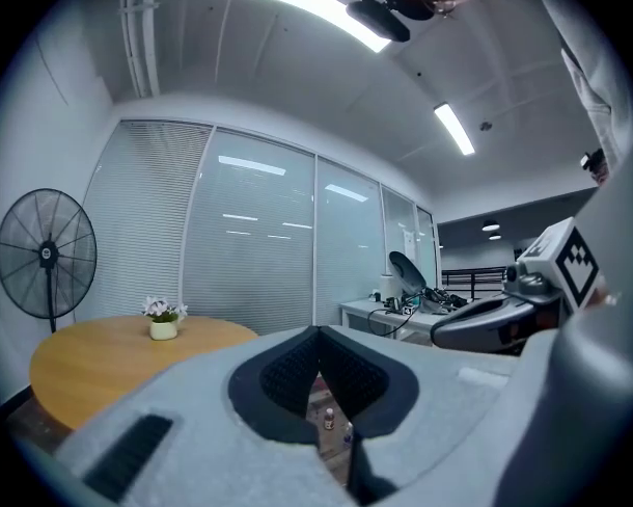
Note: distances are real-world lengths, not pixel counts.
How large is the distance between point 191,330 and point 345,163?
87.98 inches

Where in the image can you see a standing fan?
[45, 252]

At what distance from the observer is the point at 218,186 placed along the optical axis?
1113 millimetres

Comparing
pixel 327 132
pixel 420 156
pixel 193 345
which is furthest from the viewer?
pixel 420 156

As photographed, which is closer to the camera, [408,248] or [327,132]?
[327,132]

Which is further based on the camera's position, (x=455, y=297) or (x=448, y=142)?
(x=448, y=142)

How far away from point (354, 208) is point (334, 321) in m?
1.328

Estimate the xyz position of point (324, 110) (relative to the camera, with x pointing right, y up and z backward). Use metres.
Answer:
(0.113, 2.122, -1.826)

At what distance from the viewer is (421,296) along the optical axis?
1065 millimetres

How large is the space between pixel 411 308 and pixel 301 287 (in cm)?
92.6

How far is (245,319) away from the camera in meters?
1.140

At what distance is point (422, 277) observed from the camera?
127.8 cm

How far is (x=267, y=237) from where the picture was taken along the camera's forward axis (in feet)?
4.249

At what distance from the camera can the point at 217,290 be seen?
3.483 feet

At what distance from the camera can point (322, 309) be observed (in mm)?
1490

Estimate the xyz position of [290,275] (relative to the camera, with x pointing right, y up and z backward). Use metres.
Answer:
(-0.234, -0.198, -1.368)

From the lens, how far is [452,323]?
12.1 centimetres

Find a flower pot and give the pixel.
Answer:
[162, 322]

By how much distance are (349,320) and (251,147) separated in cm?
200.1
